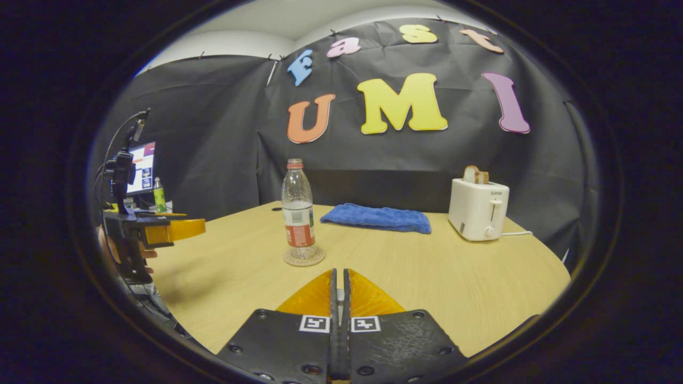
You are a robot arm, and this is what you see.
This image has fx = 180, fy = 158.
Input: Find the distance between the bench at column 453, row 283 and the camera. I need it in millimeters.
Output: Measured from the camera, the bench at column 453, row 283 is 208mm away.
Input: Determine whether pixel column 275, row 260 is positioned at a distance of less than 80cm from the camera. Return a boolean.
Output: true
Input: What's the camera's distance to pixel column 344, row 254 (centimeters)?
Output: From where the picture was taken, pixel column 344, row 254 is about 35.5cm away.
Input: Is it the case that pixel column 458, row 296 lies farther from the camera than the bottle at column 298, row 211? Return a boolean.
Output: false
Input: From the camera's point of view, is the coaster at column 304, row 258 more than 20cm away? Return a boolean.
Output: true
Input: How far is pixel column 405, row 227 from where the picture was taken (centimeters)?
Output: The range from the camera to pixel column 405, row 227 is 47.5cm.
